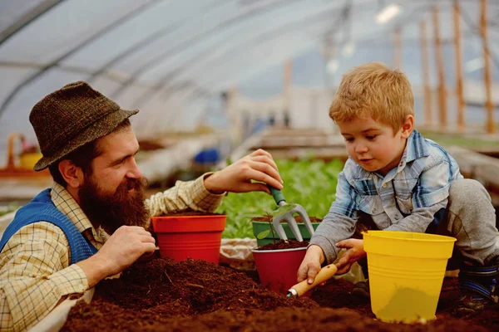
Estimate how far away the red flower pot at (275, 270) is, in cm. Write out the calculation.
Opposite edges: (251, 251), (306, 251)
Physical size ≈ 21.7 cm
Size in the image = 306 − 251 = 55 px
Focal length ≈ 560 px
Distance = focal length × physical size ÷ size in the image = 560 × 21.7 ÷ 55 = 220.9 cm
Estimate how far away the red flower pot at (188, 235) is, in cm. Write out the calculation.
Opposite edges: (150, 222), (225, 226)
Physical size ≈ 33.7 cm
Size in the image = √((225 − 150)² + (226 − 222)²) = 75 px
Distance = focal length × physical size ÷ size in the image = 560 × 33.7 ÷ 75 = 251.6 cm
